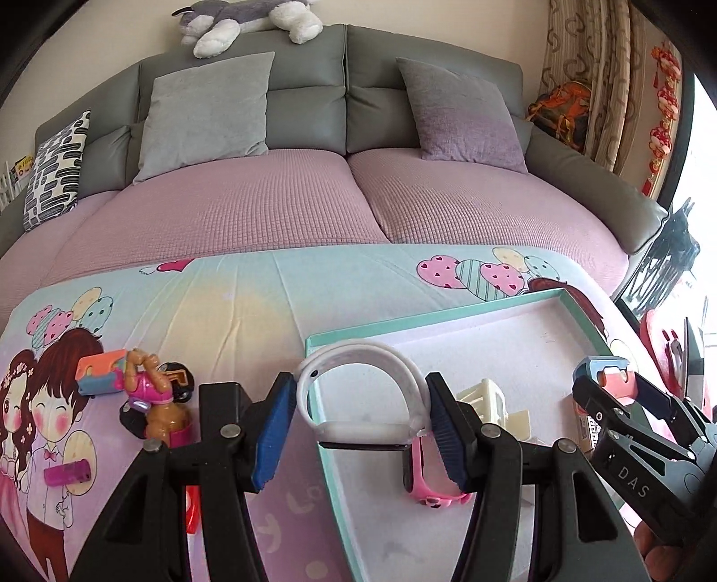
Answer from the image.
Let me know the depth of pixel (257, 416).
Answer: It's about 8.5 centimetres away.
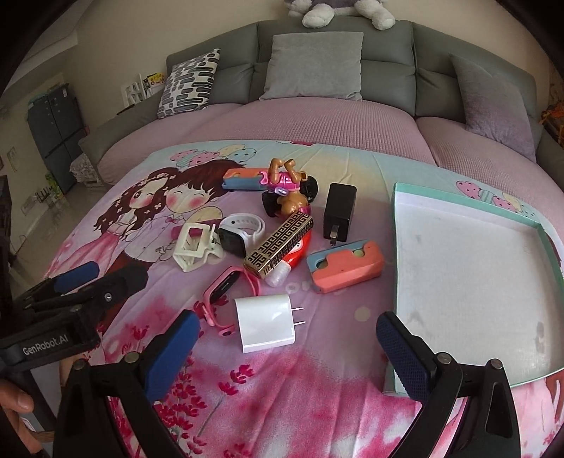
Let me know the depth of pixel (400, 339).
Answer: It's about 8.1 centimetres away.
